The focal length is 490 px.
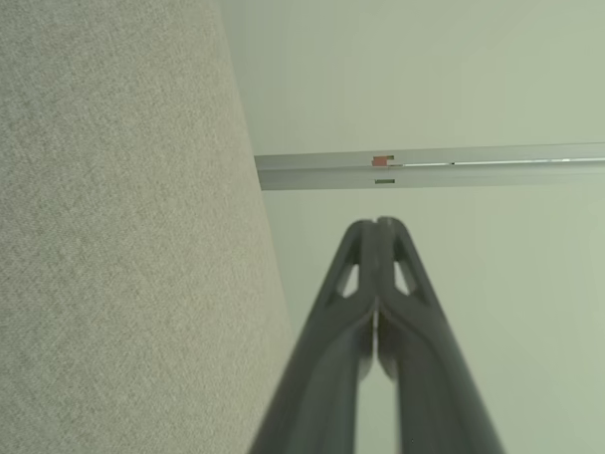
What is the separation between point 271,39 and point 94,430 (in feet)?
2.008

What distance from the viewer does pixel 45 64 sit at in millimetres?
208

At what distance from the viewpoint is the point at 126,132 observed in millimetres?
264

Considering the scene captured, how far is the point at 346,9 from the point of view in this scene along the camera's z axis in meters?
0.678

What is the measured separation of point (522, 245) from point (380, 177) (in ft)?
0.942

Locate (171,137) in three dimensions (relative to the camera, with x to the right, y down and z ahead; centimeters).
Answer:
(-8.0, -5.6, 31.1)

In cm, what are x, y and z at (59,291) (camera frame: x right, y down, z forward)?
(-10.3, 2.7, 22.1)

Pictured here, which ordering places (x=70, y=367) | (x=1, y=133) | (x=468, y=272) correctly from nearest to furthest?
(x=1, y=133)
(x=70, y=367)
(x=468, y=272)

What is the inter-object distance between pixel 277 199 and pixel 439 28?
0.402 m

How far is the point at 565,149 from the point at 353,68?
35.5 cm

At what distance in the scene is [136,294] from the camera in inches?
10.84

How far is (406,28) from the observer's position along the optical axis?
0.678 m

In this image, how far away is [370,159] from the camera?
2.643ft

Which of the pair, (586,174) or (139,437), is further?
(586,174)

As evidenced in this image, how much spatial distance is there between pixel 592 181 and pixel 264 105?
54.9 cm

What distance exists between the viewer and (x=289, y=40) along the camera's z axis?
2.358 ft

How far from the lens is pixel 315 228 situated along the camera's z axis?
2.984ft

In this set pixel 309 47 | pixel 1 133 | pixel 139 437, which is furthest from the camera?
pixel 309 47

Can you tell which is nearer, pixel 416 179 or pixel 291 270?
pixel 416 179

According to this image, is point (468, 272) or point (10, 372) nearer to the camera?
point (10, 372)

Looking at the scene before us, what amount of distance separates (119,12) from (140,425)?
22.2cm

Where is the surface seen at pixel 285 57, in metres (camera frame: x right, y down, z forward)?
(-0.025, -0.259, 0.736)

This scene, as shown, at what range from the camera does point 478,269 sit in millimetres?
884
